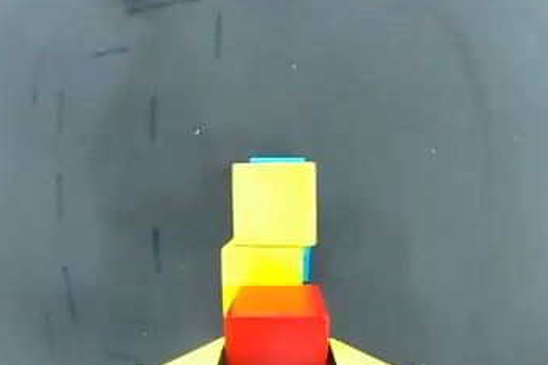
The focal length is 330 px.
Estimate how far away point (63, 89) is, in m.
0.21
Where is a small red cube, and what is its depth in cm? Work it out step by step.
Position in the image: (277, 338)
Opposite edges: (226, 342), (329, 342)
Size in the image = 329 - 226 = 103 px
Real size: about 3.1 cm
Distance = focal length * real size / size in the image = 330 * 3.1 / 103 = 9.9 cm
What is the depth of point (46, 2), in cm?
20.3
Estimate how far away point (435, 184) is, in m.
0.20
